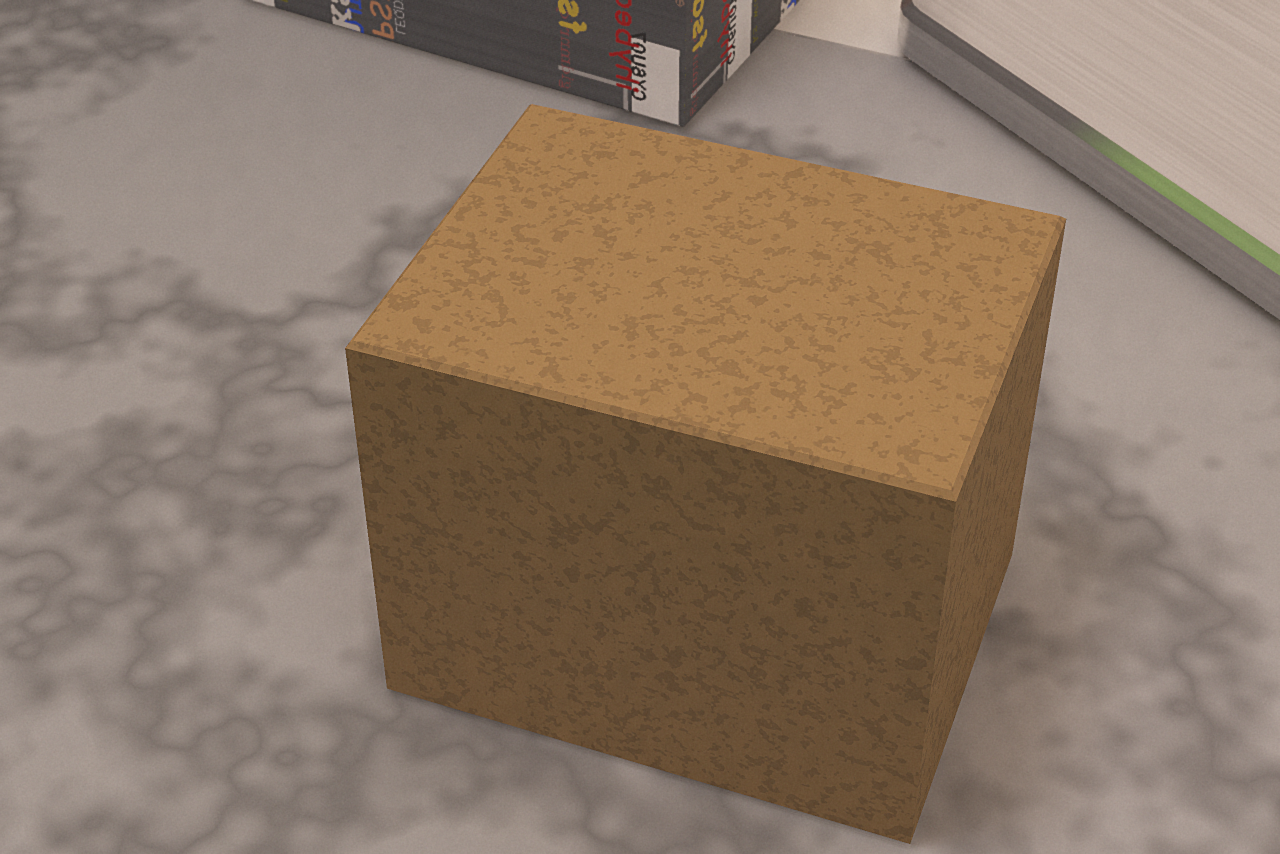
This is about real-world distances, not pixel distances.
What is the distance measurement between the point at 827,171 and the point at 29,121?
0.623ft

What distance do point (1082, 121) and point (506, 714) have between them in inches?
6.47

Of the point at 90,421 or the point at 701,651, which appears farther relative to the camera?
the point at 90,421

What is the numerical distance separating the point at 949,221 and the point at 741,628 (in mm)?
60

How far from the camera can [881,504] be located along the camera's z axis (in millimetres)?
242

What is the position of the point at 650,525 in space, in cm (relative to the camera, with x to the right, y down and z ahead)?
(0.1, 1.2, 25.9)

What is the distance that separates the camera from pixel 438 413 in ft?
0.852

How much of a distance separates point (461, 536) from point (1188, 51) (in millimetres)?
200

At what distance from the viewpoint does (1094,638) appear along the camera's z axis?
1.009 feet

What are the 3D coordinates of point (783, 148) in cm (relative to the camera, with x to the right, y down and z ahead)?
(2.7, -5.2, 40.1)

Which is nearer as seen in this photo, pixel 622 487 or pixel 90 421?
pixel 622 487

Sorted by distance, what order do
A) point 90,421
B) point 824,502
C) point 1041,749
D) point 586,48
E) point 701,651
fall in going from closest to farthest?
point 824,502 → point 701,651 → point 1041,749 → point 90,421 → point 586,48

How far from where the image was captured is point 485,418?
257mm

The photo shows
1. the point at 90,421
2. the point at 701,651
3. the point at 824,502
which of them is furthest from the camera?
the point at 90,421

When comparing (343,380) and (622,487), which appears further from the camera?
(343,380)

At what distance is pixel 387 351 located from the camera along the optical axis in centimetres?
25.7

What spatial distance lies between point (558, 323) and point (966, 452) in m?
0.053

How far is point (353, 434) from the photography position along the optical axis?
1.119 ft

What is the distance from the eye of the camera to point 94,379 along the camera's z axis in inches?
13.83

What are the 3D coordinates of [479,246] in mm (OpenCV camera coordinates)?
(-21, -23, 272)

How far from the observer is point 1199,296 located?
367 mm

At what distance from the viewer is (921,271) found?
0.268 meters

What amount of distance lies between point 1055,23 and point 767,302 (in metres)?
0.172
